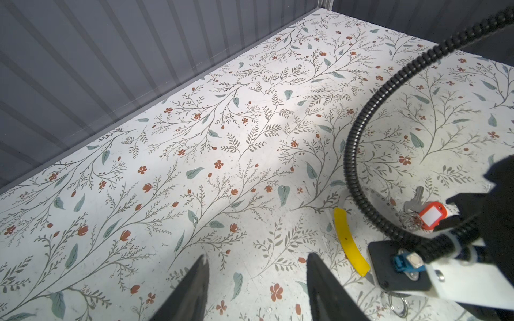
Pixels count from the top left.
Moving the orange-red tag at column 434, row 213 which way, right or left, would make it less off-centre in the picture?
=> Left
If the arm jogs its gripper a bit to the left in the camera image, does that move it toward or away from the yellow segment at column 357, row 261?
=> Away from
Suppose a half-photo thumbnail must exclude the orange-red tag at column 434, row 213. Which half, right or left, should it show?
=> Left
